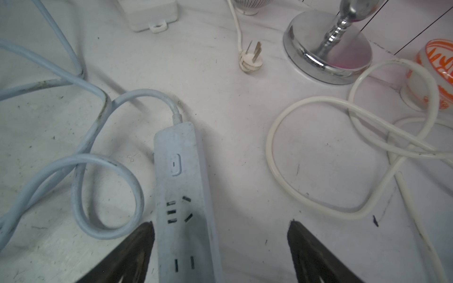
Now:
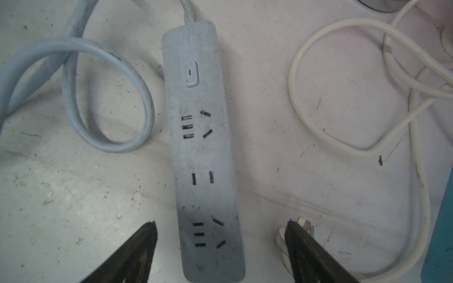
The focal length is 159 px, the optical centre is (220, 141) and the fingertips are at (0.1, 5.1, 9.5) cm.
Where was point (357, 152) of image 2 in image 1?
[347, 215]
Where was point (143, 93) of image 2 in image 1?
[134, 187]
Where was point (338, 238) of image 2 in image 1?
out of view
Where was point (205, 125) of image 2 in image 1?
[186, 210]
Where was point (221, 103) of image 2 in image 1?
[200, 189]
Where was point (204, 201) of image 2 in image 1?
out of view
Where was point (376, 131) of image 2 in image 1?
[363, 190]
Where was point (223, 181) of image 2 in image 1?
[203, 266]
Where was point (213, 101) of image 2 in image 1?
[193, 188]
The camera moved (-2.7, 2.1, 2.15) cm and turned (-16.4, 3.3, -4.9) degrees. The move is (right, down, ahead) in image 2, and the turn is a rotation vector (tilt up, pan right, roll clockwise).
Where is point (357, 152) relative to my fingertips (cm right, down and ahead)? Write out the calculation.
Match in image 1: (347, 215)
Lens distortion: small
Without the rotation = (347, 215) rotated by (16.4, -3.3, 4.9) degrees = (318, 172)
Disparity in x = 318 − 357 = -39 px
Pixels from centre = 318 − 220 = 98 px
Depth = (focal length × move right − pixels from centre × move ahead) / disparity = (159 × (-2.7) − 98 × 2.15) / (-39) = (-429.3 − 210.7) / (-39) = -640 / (-39) = 16.4 cm
Right of the camera ≈ 14.3 cm
Down from the camera ≈ 1.1 cm
Offset = (right, down, depth) − fingertips = (14.3, 1.1, 16.4) − (0.1, 5.1, 9.5) = (14.2, -4.0, 6.9) cm
Is that point where the fingertips would close? no
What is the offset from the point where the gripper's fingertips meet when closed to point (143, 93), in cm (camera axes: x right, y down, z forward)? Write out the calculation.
Match in image 1: (134, 187)
Lens distortion: small, but non-square pixels can throw off triangulation
Depth ≈ 11.4 cm
Right of the camera ≈ -5.5 cm
Down from the camera ≈ -3.2 cm
Offset = (right, down, depth) − fingertips = (-5.5, -3.2, 11.4) − (0.1, 5.1, 9.5) = (-5.6, -8.3, 1.9) cm
Is that point where the fingertips would close? no
